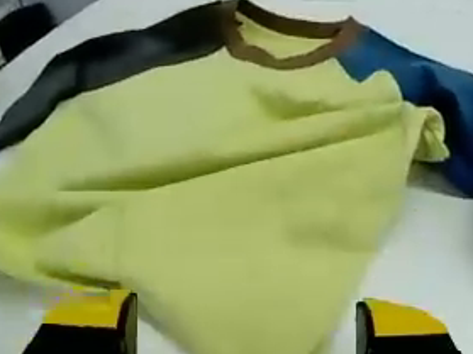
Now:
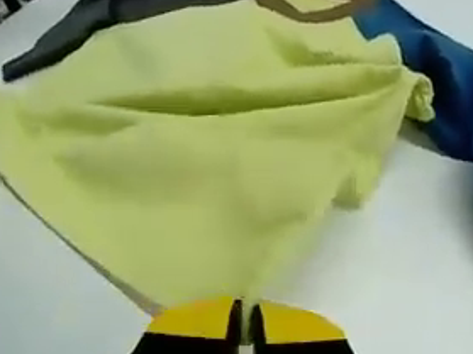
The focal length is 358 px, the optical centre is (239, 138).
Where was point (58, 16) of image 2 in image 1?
[24, 86]
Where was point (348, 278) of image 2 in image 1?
out of view
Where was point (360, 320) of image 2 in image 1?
out of view
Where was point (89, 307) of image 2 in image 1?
out of view
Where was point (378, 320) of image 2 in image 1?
out of view
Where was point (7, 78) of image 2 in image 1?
out of view
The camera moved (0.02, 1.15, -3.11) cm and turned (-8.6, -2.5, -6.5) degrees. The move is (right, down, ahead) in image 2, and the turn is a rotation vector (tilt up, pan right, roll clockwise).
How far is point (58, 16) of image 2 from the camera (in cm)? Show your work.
In image 1: (24, 86)
Lens distortion: too large to triangulate
Estimated depth ≈ 44.5 cm
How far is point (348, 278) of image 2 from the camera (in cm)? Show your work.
In image 1: out of view, so can't triangulate
Estimated depth ≈ 16.6 cm
